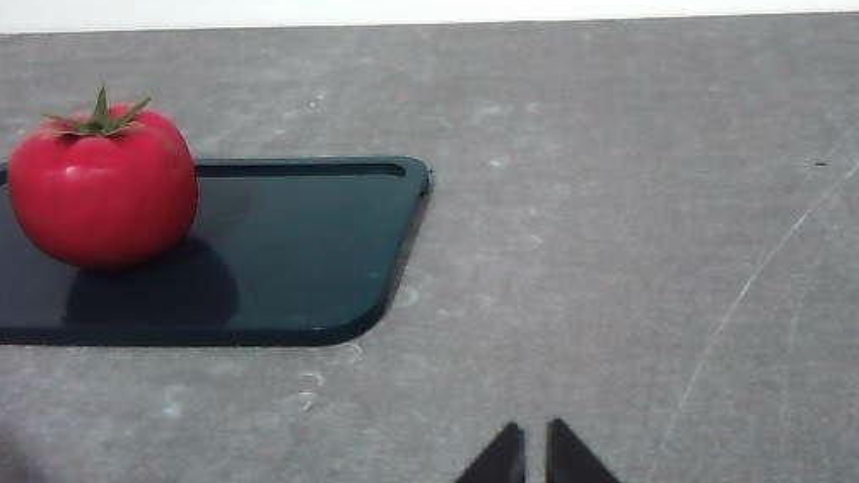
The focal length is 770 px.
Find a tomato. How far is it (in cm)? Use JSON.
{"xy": [101, 183], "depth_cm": 33.6}
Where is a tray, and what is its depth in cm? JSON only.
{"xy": [296, 248], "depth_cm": 38.2}
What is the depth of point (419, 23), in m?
0.689
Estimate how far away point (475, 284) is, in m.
0.357
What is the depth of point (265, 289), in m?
0.353
